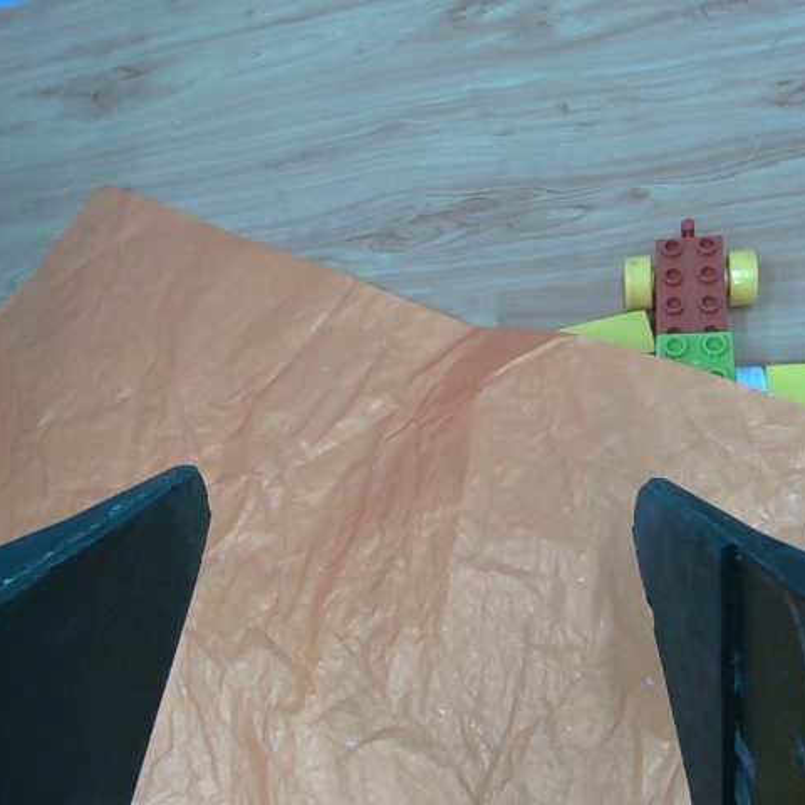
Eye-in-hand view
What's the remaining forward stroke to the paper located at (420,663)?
To be level with the paper, the gripper must still advance 0.032 metres.

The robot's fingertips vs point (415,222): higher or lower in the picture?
The robot's fingertips are lower in the picture.

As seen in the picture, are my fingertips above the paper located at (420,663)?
Yes.

